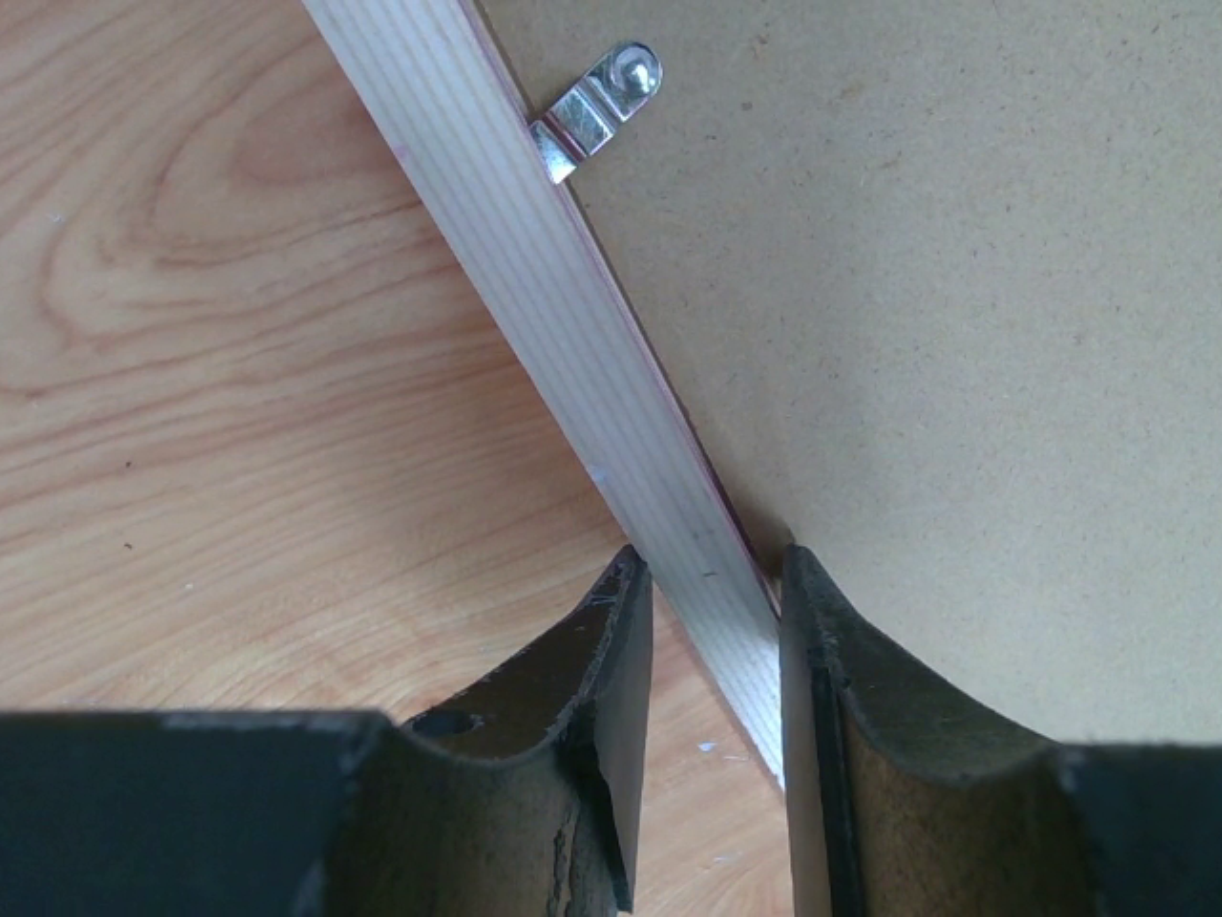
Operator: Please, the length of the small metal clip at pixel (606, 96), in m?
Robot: 0.020 metres
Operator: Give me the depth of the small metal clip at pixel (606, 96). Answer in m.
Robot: 0.109 metres
